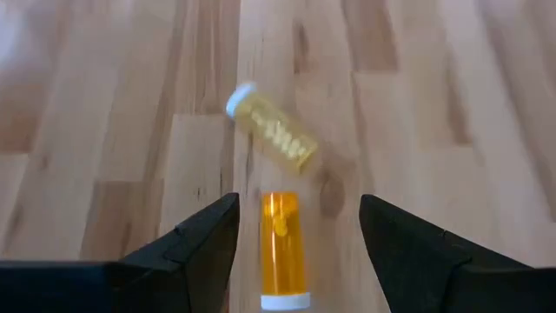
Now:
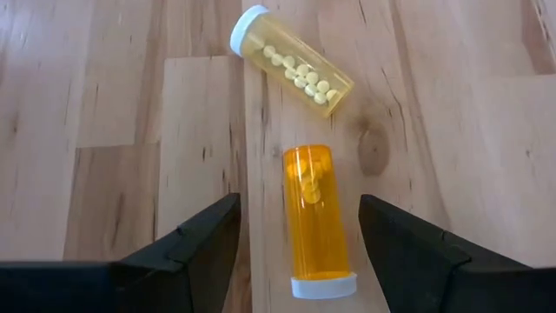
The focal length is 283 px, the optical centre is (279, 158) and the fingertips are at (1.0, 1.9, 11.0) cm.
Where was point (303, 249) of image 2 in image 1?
[272, 272]
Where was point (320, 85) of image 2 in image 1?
[293, 144]
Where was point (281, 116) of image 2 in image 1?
[261, 166]
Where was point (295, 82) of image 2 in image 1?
[274, 140]
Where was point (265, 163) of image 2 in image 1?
[247, 203]
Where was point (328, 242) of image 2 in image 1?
[292, 267]
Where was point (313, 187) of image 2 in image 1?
[282, 223]
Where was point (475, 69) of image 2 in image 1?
[412, 139]
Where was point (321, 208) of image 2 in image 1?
[287, 240]
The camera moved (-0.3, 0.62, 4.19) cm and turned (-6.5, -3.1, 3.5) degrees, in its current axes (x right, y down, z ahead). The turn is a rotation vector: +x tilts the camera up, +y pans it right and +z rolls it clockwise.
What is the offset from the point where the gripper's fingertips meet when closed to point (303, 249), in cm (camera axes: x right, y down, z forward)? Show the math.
In image 1: (272, 272)
Lens distortion: small
With the camera's turn undone = (272, 272) rotated by (6.5, 3.1, -3.5) degrees = (293, 236)
Shift in y = 236 - 249 = -13 px
Pixels from centre = 236 - 158 = 78 px
Depth = (focal length * move down - pixels from centre * move ahead) / shift = (283 * 0.62 - 78 * 4.19) / (-13) = (175.46 - 326.82) / (-13) = -151.36 / (-13) = 11.6 cm
Right of the camera = (x - centre x) * depth / focal length = (303 - 279) * 11.6 / 283 = 1.0 cm
Down from the camera = (y - centre y) * depth / focal length = (249 - 158) * 11.6 / 283 = 3.7 cm
From the fingertips = (right, down, depth) - fingertips = (1.0, 3.7, 11.6) - (1.0, 1.9, 11.0) = (0.0, 1.8, 0.6) cm
Between the fingers? no
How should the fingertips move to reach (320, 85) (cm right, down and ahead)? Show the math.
In image 1: (293, 144)
Lens distortion: small
With the camera's turn undone = (293, 144) rotated by (6.5, 3.1, -3.5) degrees = (307, 110)
Shift in y = 110 - 85 = 25 px
Pixels from centre = 110 - 158 = -48 px
Depth = (focal length * move down - pixels from centre * move ahead) / shift = (283 * 0.62 - (-48) * 4.19) / 25 = (175.46 - (-201.12)) / 25 = 376.58 / 25 = 15.1 cm
Right of the camera = (x - centre x) * depth / focal length = (320 - 279) * 15.1 / 283 = 2.2 cm
Down from the camera = (y - centre y) * depth / focal length = (85 - 158) * 15.1 / 283 = -3.9 cm
From the fingertips = (right, down, depth) - fingertips = (2.2, -3.9, 15.1) - (1.0, 1.9, 11.0) = (1.2, -5.8, 4.1) cm
Between the fingers? no
